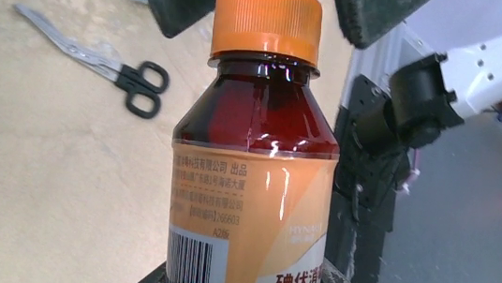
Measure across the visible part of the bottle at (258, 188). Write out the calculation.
Actual span: about 4.1 cm
Opposite edges: (172, 181), (330, 194)
Span in the image = sqrt((330 - 172)^2 + (194 - 181)^2) = 159 px
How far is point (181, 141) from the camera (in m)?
0.101
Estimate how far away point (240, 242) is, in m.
0.096
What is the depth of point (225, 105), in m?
0.097
